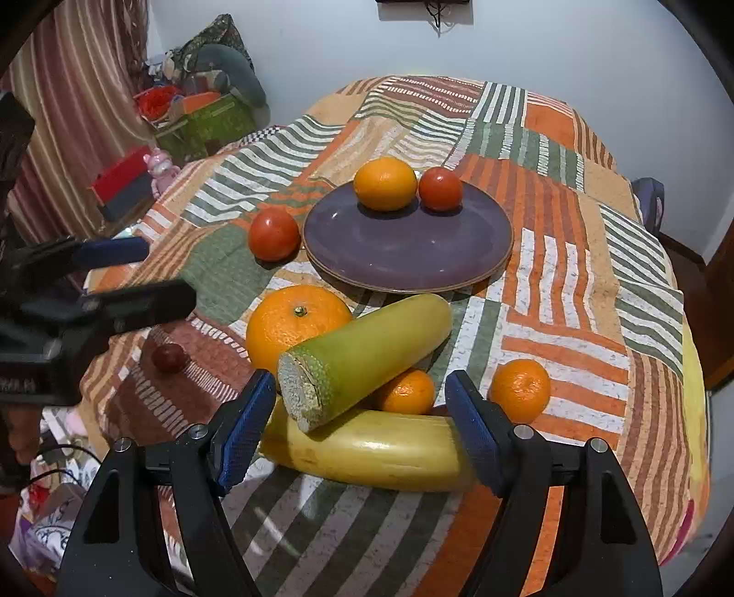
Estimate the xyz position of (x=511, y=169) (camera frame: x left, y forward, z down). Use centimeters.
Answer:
(-21.3, 32.3, -18.8)

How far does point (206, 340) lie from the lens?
0.645ft

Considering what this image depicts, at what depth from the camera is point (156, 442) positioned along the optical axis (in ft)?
0.434

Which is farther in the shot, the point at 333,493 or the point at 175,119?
the point at 175,119

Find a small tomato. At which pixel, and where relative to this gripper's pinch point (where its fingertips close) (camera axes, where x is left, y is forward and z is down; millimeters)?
(441,189), offset (-78, 121, -147)

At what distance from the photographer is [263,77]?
3.758 ft

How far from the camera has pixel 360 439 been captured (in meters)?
0.111

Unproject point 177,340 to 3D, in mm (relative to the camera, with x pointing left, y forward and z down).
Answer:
(146, 194, 29)

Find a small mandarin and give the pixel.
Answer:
(408, 393)

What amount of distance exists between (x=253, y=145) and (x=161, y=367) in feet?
1.180

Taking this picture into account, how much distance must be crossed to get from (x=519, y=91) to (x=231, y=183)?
0.675 m

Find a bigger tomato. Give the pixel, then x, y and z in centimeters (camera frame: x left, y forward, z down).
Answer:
[274, 234], at (7.3, 23.2, -6.0)

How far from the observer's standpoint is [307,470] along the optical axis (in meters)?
0.114

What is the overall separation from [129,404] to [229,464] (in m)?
0.162

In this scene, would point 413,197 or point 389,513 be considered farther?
point 413,197

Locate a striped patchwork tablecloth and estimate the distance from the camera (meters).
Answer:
(574, 285), 0.197 meters

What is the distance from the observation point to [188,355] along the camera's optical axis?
188 millimetres

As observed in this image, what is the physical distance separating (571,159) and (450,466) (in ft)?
1.617

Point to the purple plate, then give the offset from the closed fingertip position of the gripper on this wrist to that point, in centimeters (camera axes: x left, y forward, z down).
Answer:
(408, 248), offset (-4.2, 11.2, -8.5)

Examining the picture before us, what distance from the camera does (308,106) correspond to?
126.2cm

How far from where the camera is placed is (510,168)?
32.6 cm

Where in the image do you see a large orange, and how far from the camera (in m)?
[294, 322], 0.147 m

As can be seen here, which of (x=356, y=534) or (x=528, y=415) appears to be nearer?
(x=356, y=534)
